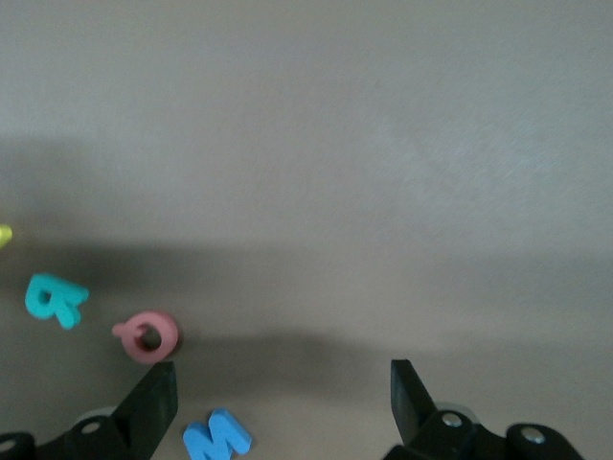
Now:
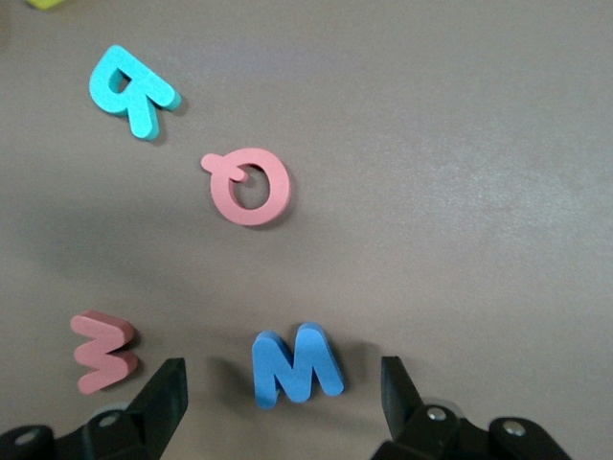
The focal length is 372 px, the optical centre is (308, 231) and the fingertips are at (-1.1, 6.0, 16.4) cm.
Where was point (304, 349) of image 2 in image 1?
[216, 429]
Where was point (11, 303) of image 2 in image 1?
out of view
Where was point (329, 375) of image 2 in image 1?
[237, 441]
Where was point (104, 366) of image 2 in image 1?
out of view
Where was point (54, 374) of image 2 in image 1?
out of view
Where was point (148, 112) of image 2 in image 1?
[69, 310]
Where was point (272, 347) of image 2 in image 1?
[196, 434]
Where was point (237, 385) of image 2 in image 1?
out of view
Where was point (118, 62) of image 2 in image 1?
[40, 285]
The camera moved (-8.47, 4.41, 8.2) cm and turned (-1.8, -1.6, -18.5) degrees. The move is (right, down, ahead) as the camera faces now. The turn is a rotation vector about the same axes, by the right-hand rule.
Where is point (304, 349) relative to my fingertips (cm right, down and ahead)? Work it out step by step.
Match in image 1: (216, 429)
Lens distortion: small
Corrected for the turn = (216, 429) rotated by (1.8, 1.6, 18.5) degrees = (173, 376)
Shift in x = 173 - 304 = -131 px
Pixels from centre = 173 - 308 = -135 px
Depth = (focal length * move right - pixels from centre * move ahead) / shift = (372 * (-8.47) - (-135) * 8.2) / (-131) = (-3150.84 - (-1107)) / (-131) = -2043.84 / (-131) = 15.6 cm
Right of the camera = (x - centre x) * depth / focal length = (304 - 308) * 15.6 / 372 = -0.2 cm
Down from the camera = (y - centre y) * depth / focal length = (349 - 231) * 15.6 / 372 = 4.9 cm
From the fingertips = (right, down, depth) - fingertips = (-0.2, 4.9, 15.6) - (-1.1, 6.0, 16.4) = (0.9, -1.1, -0.8) cm
Would closing now pinch that exact spot? maybe
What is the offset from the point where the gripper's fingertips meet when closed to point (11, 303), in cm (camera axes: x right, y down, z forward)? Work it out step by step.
Match in image 1: out of view, so can't triangulate
Depth by eye: about 16.8 cm
Right of the camera: about -13.6 cm
Down from the camera: about 3.3 cm
From the fingertips = (right, down, depth) - fingertips = (-13.6, 3.3, 16.8) - (-1.1, 6.0, 16.4) = (-12.5, -2.7, 0.4) cm
Would closing now pinch that exact spot? no
